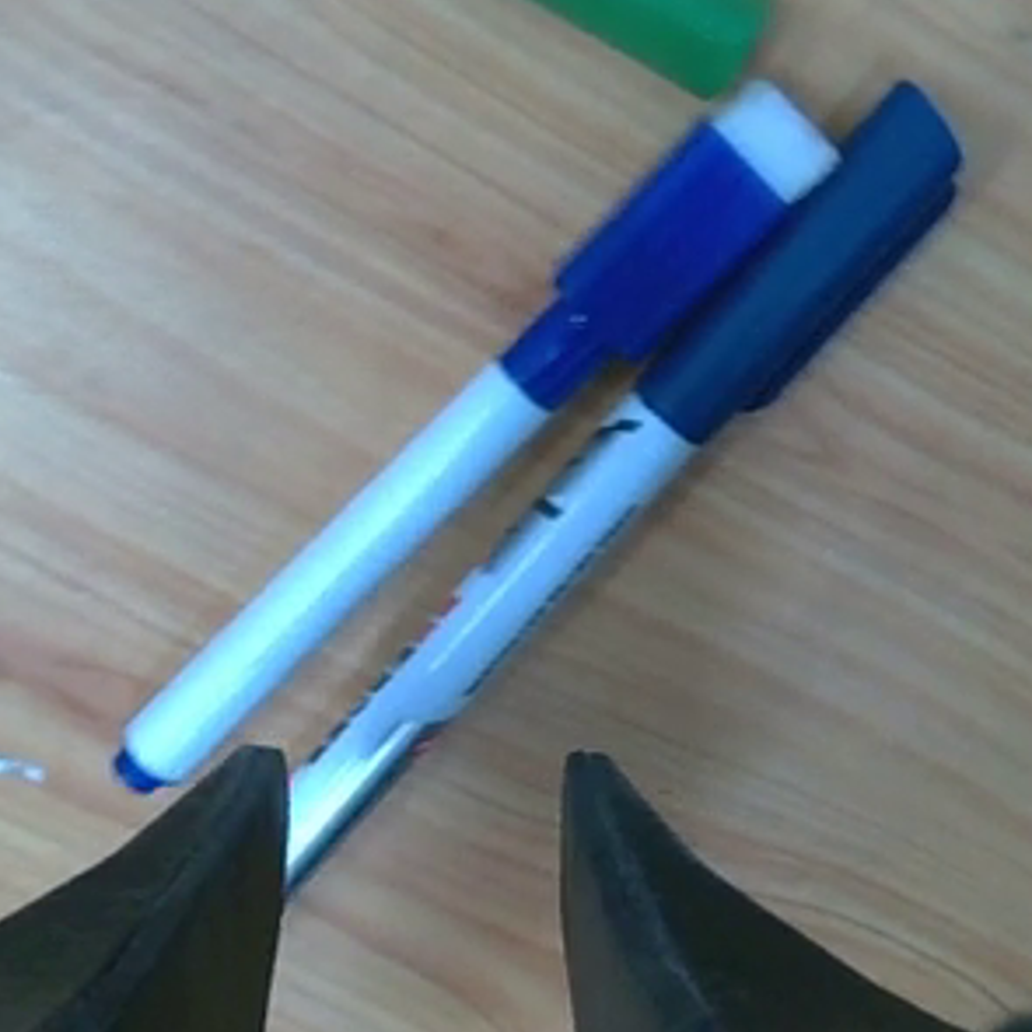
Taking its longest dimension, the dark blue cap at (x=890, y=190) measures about 41 millimeters.
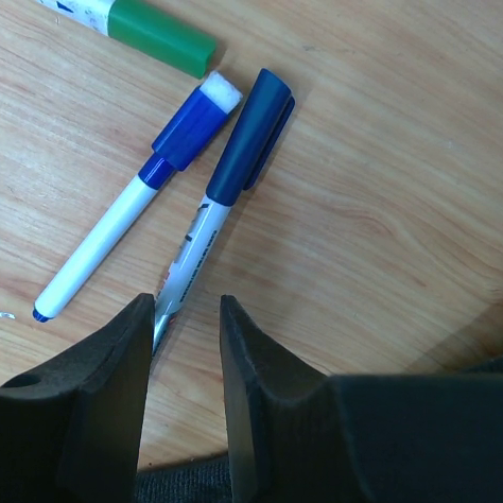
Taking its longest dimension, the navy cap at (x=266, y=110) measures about 40 millimeters.
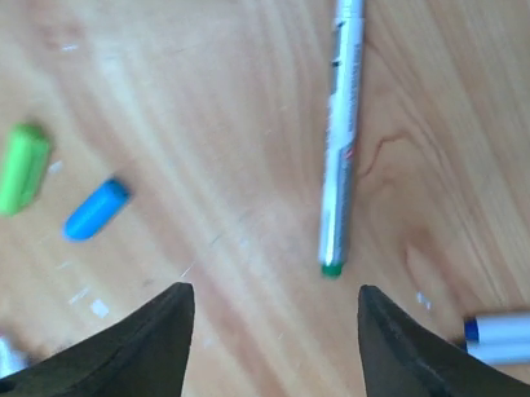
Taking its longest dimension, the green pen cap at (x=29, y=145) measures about 41 millimeters.
